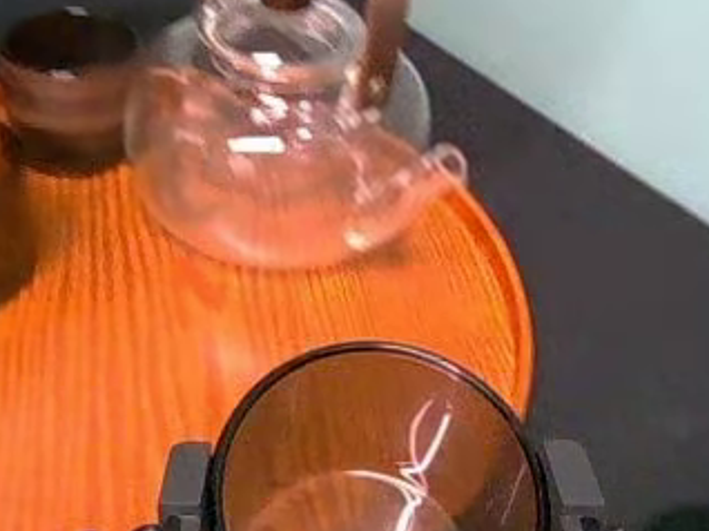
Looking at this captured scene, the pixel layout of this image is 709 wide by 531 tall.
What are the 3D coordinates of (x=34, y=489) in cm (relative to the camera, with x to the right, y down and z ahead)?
(-11.0, 7.7, 30.6)

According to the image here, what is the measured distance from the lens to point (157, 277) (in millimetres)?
392

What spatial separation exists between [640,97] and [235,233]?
0.840ft

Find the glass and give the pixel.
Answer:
(380, 496)

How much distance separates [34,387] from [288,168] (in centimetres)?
13.2

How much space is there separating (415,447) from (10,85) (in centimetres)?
29.5

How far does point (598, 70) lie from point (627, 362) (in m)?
0.201

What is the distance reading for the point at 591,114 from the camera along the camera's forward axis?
526 millimetres

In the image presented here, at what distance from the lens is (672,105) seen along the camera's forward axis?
48.1 cm

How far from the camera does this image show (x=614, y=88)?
19.93 inches

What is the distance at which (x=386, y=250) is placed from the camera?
421mm

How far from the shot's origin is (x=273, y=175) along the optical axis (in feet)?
1.203

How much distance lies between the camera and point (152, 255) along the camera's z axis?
401 mm

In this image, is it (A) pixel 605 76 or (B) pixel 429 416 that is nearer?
(B) pixel 429 416

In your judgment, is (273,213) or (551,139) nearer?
(273,213)

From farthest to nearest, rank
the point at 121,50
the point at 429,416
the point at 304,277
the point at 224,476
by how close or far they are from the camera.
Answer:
the point at 121,50, the point at 304,277, the point at 429,416, the point at 224,476

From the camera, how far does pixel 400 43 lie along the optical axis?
13.17 inches

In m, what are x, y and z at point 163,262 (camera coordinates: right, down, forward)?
(-0.087, -0.002, 0.400)
